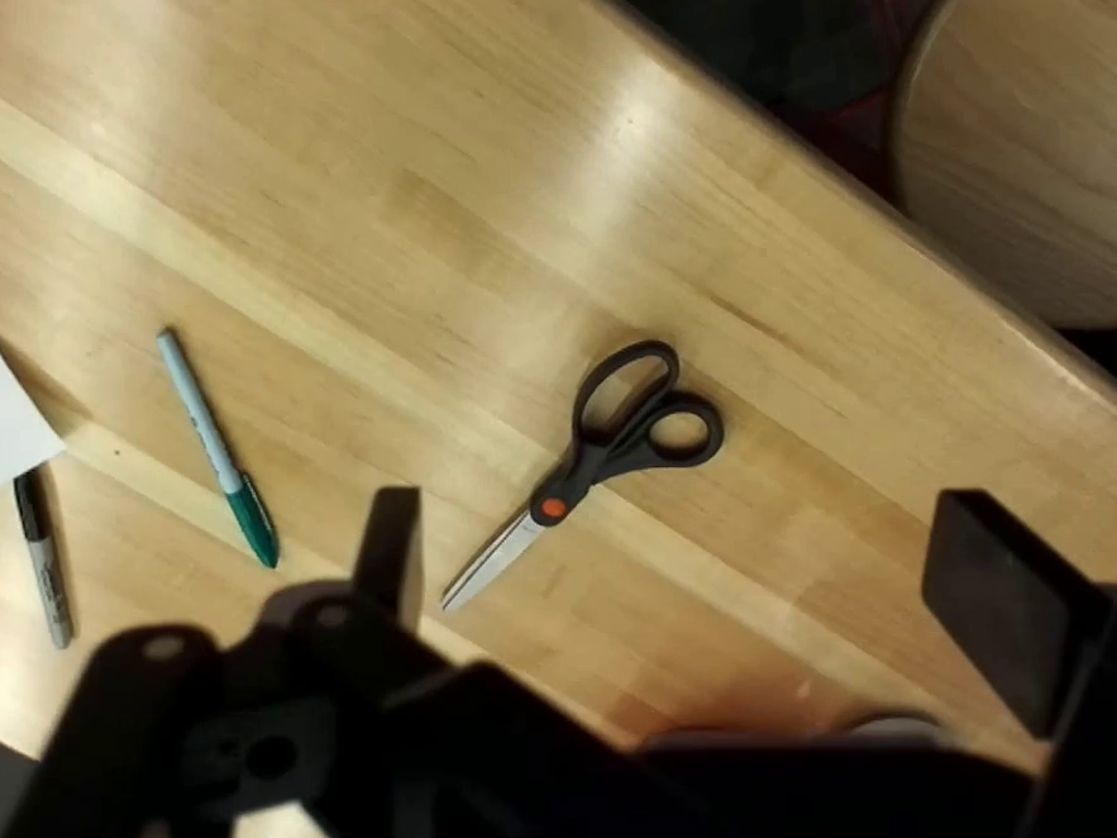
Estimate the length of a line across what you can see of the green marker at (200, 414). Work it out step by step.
Physical size ≈ 13.8 cm
Opposite edges: (159, 331), (276, 566)
Size in the image = √((276 − 159)² + (566 − 331)²) = 263 px
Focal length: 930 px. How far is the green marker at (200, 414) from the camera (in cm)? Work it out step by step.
Distance = focal length × physical size / size in the image = 930 × 13.8 / 263 = 48.8 cm
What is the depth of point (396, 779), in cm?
9.5
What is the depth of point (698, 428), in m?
0.43
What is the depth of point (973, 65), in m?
0.70
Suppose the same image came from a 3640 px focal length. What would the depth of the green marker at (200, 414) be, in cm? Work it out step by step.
Distance = focal length × physical size / size in the image = 3640 × 13.8 / 263 = 191.0 cm
